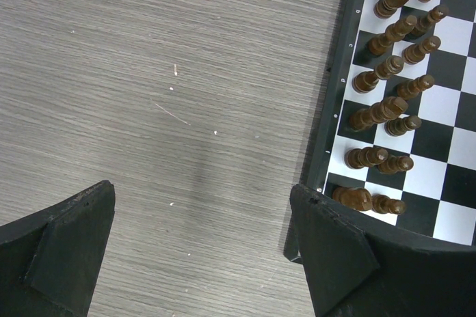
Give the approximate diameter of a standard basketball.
A standard basketball is about 24 centimetres in diameter.
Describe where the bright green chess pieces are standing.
The chess pieces are brown, not green, and they stand on the checkered board at the right.
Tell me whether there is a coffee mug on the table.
No, there is no coffee mug in view.
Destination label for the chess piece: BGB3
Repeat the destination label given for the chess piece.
BGB3
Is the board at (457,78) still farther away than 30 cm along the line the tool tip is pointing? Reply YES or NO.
NO
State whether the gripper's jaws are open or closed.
Open
